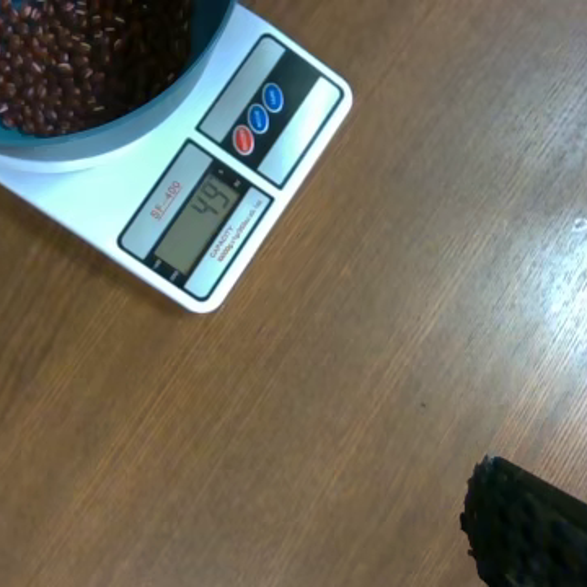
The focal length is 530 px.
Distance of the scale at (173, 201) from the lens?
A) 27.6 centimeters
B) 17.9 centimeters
A
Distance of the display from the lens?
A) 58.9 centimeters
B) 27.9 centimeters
B
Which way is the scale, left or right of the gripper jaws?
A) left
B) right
A
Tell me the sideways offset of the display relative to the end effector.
left: 0.9 centimeters
